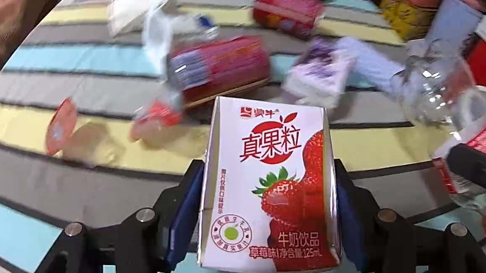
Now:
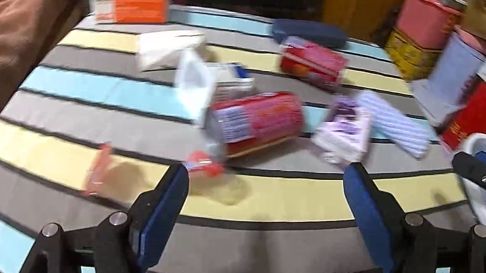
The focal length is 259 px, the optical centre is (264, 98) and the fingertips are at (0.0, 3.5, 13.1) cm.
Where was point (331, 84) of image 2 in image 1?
[308, 33]
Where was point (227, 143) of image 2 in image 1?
[184, 91]
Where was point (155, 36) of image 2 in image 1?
[126, 1]
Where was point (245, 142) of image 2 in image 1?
[203, 88]
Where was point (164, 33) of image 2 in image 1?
out of view
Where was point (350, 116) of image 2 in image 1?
[326, 59]
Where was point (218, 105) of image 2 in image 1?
[175, 52]
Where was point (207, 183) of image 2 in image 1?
[164, 135]
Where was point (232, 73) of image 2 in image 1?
[196, 23]
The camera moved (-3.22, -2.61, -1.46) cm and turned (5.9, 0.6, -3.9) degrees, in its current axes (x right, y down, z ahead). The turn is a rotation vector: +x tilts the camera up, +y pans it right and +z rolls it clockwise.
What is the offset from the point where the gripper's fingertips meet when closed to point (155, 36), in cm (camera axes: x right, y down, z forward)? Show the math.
Match in image 1: (126, 1)
Lens distortion: too large to triangulate
Depth by eye: about 28.6 cm
Right of the camera: about -13.1 cm
Down from the camera: about -7.5 cm
Offset = (right, down, depth) - fingertips = (-13.1, -7.5, 28.6) - (0.0, 3.5, 13.1) = (-13.1, -11.0, 15.5) cm
Would closing now pinch that exact spot? no
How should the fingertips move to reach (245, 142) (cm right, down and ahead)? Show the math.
Match in image 1: (203, 88)
Lens distortion: small
Corrected for the turn = (203, 88) rotated by (-5.9, -0.6, 3.9) degrees = (200, 110)
Disparity in x = 200 - 245 = -45 px
Pixels from centre = 200 - 264 = -64 px
Depth = (focal length * move right - pixels from centre * move ahead) / disparity = (259 * (-3.22) - (-64) * (-1.46)) / (-45) = (-833.98 - 93.44) / (-45) = -927.42 / (-45) = 20.6 cm
Right of the camera = (x - centre x) * depth / focal length = (245 - 264) * 20.6 / 259 = -1.5 cm
Down from the camera = (y - centre y) * depth / focal length = (142 - 98) * 20.6 / 259 = 3.5 cm
Offset = (right, down, depth) - fingertips = (-1.5, 3.5, 20.6) - (0.0, 3.5, 13.1) = (-1.5, 0.0, 7.5) cm
Would closing now pinch that exact spot? no
